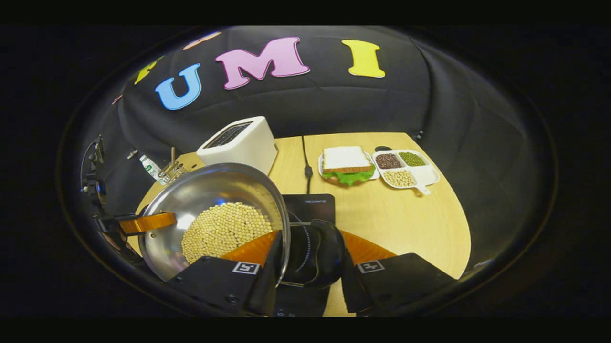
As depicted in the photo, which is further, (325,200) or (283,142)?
(283,142)

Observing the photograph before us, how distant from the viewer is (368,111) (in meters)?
0.486

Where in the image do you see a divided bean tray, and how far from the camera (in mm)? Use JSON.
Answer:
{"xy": [405, 169], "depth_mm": 266}

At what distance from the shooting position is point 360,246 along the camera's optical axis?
98 mm

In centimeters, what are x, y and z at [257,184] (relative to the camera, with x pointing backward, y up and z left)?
(-18.4, -0.2, 6.4)

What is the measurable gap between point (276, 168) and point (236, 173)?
0.182m

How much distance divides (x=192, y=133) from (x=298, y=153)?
710 mm

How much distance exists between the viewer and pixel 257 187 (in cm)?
19.0

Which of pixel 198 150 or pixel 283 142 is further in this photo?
pixel 283 142

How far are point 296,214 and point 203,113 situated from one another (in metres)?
0.731

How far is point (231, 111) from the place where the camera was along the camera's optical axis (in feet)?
1.643

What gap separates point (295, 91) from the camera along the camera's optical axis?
439 mm

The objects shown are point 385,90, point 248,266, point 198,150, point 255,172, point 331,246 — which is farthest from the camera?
point 385,90

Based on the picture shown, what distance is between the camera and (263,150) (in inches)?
13.33

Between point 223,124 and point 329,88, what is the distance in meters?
0.519

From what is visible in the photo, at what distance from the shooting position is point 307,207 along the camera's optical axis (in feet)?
0.712

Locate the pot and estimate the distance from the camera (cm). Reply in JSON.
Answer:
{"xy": [210, 190], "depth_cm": 21.2}

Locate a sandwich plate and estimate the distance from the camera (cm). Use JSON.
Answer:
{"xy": [347, 164], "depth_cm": 27.4}

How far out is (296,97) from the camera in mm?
462

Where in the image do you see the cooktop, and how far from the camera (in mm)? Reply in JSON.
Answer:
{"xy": [310, 205], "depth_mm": 221}

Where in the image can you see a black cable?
(307, 168)

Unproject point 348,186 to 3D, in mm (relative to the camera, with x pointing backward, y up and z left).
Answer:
(-281, -8, -85)
